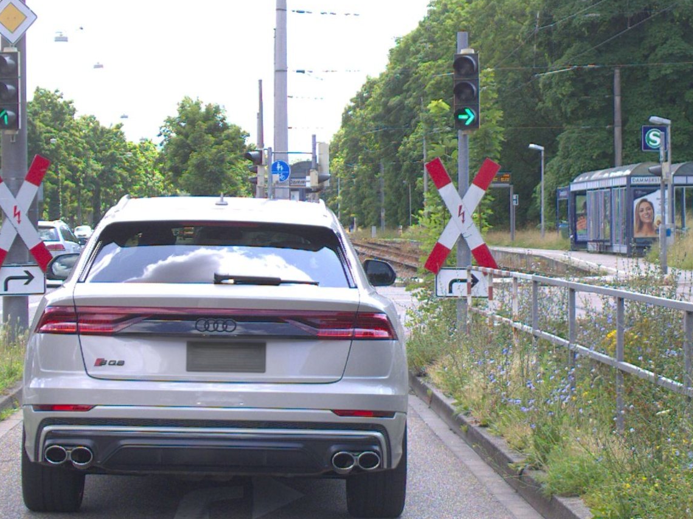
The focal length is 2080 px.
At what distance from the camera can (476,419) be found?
15846 millimetres

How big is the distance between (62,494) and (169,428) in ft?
2.69

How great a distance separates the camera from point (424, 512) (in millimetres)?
11128

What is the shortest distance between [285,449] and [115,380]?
875mm

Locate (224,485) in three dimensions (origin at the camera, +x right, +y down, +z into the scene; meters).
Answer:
(-0.61, 1.12, 10.40)

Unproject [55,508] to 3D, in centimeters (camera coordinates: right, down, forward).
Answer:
(-147, 125, 1050)

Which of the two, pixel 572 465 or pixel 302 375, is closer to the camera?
pixel 302 375

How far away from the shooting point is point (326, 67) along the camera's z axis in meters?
57.3

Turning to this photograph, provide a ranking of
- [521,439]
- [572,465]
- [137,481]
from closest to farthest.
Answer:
[137,481]
[572,465]
[521,439]

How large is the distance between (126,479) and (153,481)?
13 centimetres

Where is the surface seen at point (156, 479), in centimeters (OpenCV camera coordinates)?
(-92, 106, 1010)

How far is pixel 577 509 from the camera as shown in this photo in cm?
1055

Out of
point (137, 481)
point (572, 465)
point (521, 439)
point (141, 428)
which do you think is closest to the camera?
point (141, 428)

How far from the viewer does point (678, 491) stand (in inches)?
302

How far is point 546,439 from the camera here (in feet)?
39.6

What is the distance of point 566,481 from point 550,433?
2.20 meters

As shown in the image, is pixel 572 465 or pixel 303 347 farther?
pixel 572 465

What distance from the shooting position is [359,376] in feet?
32.8

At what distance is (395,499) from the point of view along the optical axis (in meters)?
10.4

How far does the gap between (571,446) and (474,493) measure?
0.63 m

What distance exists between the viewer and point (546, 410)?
12.1 m

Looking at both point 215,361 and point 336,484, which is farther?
point 336,484

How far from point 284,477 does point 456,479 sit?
295 centimetres
